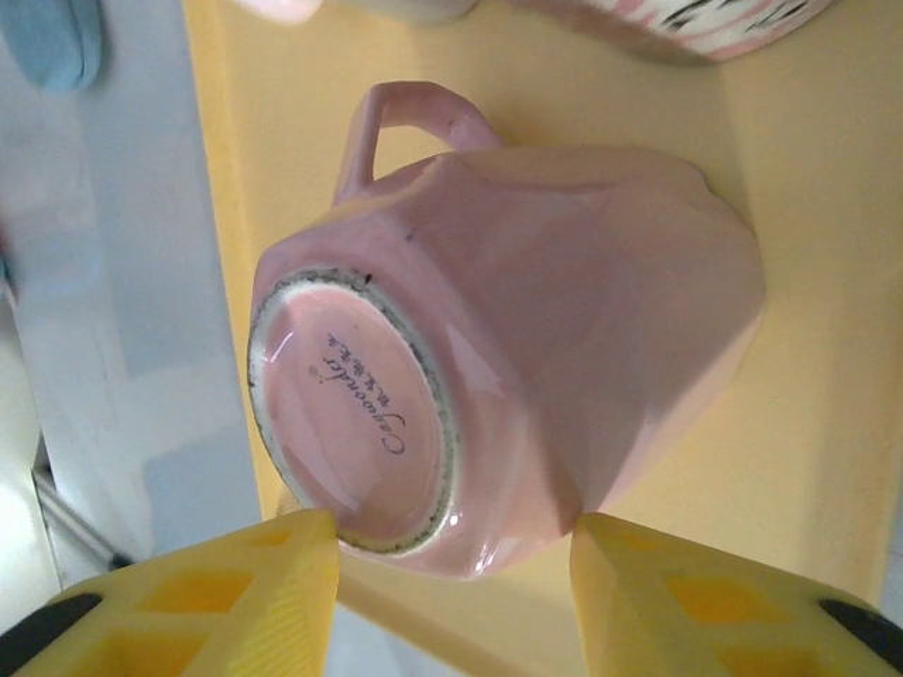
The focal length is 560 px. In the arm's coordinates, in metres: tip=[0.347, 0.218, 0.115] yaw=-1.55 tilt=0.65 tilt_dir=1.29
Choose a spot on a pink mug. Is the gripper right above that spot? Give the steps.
Pink mug: pixel (500, 325)
Where the gripper would land: (456, 536)
Error right in the image: about 0.010 m
Error up in the image: about 0.040 m
Image right, in the arm's axes = (cos(yaw), sin(yaw)) = (cos(-1.55), sin(-1.55)) = (0.021, -1.000)
Image up, in the arm's axes = (-sin(yaw), cos(yaw)) = (1.000, 0.021)
Move = error right * image right + error up * image up = 0.010 * (0.021, -1.000) + 0.040 * (1.000, 0.021) = (0.040, -0.009) m
Goal = tip + move = (0.347, 0.218) + (0.040, -0.009) = (0.387, 0.209) m
Length of the move = sqrt(0.040^2 + (-0.009)^2) = 0.041 m
Lined up (within 0.02 m)? 0.041 >= 0.02, so no
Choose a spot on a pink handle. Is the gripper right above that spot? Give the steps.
Pink handle: pixel (428, 106)
Where the gripper would land: (456, 536)
Error right in the image: about -0.047 m
Error up in the image: about 0.076 m
Image right, in the arm's axes = (cos(yaw), sin(yaw)) = (cos(-1.55), sin(-1.55)) = (0.021, -1.000)
Image up, in the arm's axes = (-sin(yaw), cos(yaw)) = (1.000, 0.021)
Move = error right * image right + error up * image up = -0.047 * (0.021, -1.000) + 0.076 * (1.000, 0.021) = (0.075, 0.049) m
Goal = tip + move = (0.347, 0.218) + (0.075, 0.049) = (0.422, 0.267) m
Length of the move = sqrt(0.075^2 + 0.049^2) = 0.090 m
Lined up (within 0.02 m)? 0.090 >= 0.02, so no
